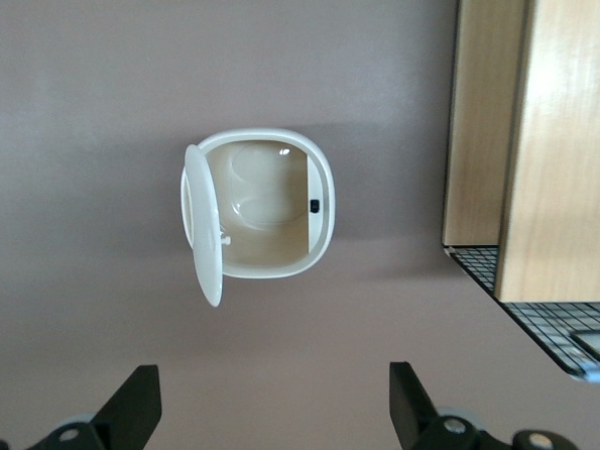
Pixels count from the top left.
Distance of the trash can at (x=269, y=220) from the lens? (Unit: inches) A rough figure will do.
The depth is 18in.

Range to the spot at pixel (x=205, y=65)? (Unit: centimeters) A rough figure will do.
Depth: 42cm.

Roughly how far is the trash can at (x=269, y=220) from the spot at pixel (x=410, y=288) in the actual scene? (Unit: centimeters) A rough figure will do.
That's roughly 20cm.

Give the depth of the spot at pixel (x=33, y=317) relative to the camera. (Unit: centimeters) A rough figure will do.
52cm, roughly.

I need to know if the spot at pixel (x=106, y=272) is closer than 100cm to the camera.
yes

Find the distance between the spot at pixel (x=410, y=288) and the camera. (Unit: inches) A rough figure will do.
19in or so.

